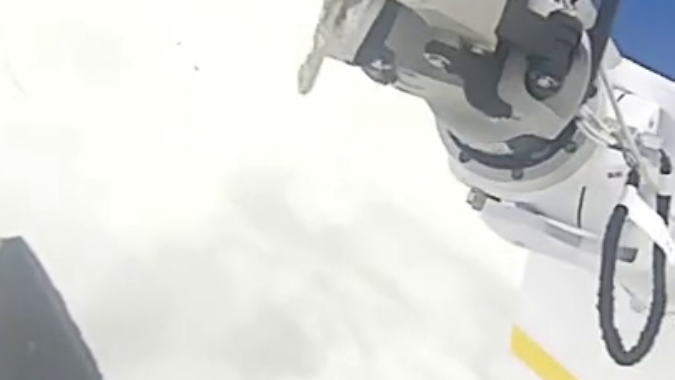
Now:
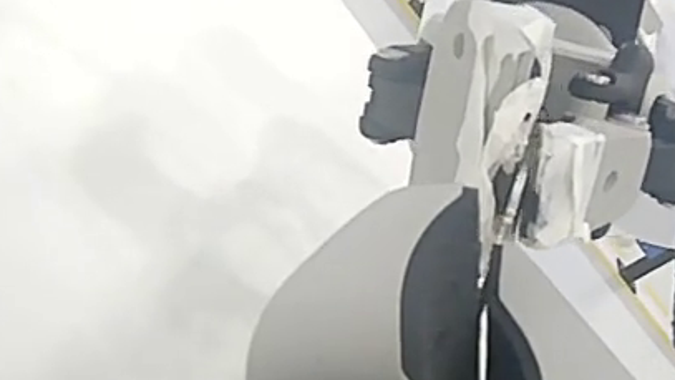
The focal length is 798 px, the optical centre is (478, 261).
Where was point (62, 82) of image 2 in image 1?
[146, 181]
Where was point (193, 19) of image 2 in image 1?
[262, 109]
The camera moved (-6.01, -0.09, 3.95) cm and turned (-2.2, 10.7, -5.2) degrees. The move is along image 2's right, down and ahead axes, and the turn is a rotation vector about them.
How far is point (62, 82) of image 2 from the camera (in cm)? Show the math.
Same point in image 1: (146, 181)
Lens distortion: too large to triangulate
Estimated depth ≈ 29.3 cm
